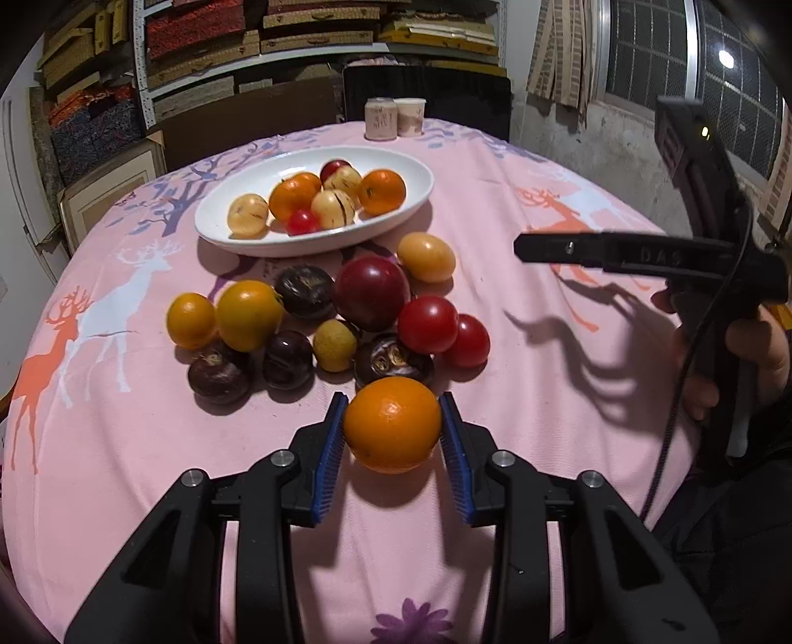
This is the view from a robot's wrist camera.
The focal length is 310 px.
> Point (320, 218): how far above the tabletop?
21 mm
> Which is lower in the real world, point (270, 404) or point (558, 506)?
point (270, 404)
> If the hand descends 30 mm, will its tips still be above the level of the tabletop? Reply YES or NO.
NO
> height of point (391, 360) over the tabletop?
18 mm
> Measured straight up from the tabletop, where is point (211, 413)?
0 mm
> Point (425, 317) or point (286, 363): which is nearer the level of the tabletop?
point (286, 363)
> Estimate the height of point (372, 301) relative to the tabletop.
38 mm
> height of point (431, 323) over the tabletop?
39 mm
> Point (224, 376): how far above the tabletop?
16 mm
